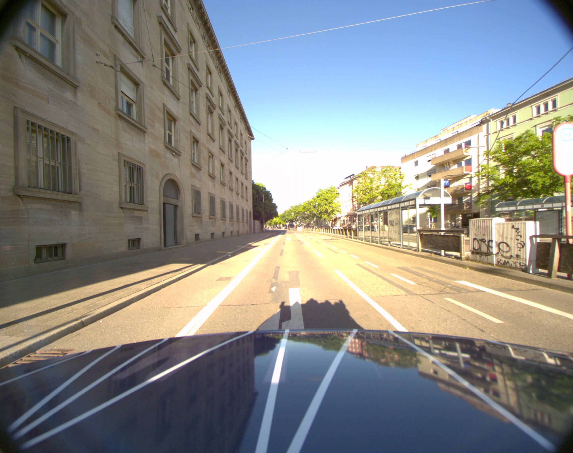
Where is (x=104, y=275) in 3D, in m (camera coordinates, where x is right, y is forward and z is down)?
(-6.05, 6.62, 1.54)

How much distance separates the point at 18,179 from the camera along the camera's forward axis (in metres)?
5.52

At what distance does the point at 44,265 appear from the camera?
618 cm

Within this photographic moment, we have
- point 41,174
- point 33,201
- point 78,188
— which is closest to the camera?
point 33,201

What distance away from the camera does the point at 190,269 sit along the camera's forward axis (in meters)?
7.76

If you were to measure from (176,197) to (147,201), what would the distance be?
321cm

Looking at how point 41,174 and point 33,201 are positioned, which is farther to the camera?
point 41,174

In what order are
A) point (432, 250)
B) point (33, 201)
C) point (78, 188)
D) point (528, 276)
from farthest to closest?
point (432, 250), point (78, 188), point (33, 201), point (528, 276)

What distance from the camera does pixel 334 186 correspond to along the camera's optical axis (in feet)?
222

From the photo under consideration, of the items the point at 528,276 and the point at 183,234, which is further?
the point at 183,234

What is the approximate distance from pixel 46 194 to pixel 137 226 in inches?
153

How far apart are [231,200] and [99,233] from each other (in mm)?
18662

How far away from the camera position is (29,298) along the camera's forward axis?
15.1ft

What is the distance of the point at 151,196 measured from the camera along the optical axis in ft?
36.0

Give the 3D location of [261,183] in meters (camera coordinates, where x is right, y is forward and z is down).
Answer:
(-7.92, 61.57, -13.81)

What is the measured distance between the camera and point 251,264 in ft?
30.1

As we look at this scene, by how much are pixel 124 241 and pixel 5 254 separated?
3.85 metres

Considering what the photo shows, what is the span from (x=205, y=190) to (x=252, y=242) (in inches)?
254

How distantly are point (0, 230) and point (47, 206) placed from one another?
126 cm

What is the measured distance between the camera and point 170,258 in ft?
32.4

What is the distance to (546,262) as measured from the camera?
490 centimetres

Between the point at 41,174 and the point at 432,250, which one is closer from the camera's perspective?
the point at 41,174

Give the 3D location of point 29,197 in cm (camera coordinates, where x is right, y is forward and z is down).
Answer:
(-734, 571, -89)
